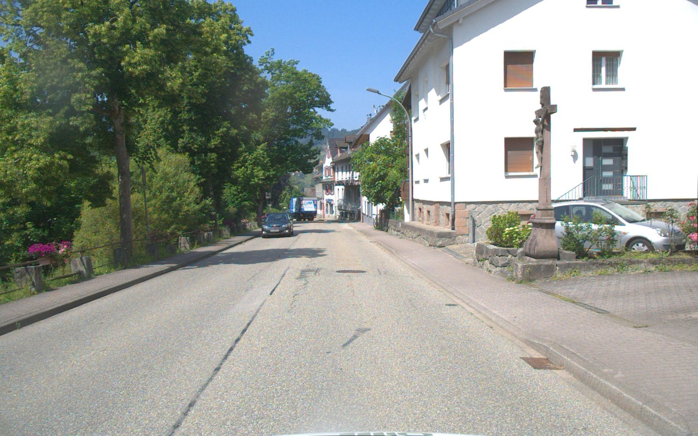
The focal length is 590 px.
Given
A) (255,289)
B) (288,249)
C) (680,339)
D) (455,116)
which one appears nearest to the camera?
(680,339)

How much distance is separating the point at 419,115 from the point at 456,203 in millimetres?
7618

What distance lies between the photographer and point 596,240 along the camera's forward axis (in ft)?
40.9

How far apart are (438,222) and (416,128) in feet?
23.4

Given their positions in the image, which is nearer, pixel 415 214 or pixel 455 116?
pixel 455 116

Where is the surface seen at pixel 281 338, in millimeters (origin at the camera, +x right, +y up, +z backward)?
(-896, -1458, -7233)

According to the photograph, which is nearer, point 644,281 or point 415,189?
point 644,281

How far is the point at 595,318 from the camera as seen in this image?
817cm

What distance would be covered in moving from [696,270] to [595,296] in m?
3.48

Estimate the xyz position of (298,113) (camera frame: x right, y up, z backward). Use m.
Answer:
(-6.30, 10.71, -65.63)

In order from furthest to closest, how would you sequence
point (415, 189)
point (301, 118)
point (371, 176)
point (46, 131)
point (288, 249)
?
point (301, 118) > point (371, 176) > point (415, 189) > point (288, 249) > point (46, 131)

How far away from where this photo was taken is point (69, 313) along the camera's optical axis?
9948 millimetres

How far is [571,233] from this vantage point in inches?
509

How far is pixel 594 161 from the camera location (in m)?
21.8

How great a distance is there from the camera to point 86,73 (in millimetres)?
14817

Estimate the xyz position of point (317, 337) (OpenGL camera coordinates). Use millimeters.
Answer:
(-462, -1455, -7281)

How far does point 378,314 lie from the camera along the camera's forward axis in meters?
9.01

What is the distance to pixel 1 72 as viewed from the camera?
1615 centimetres

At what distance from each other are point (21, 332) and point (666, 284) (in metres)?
10.5

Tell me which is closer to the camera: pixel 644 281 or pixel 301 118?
pixel 644 281

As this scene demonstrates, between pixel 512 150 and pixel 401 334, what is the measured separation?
15353 mm

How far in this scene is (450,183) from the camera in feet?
72.8

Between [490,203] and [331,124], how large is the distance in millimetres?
41034
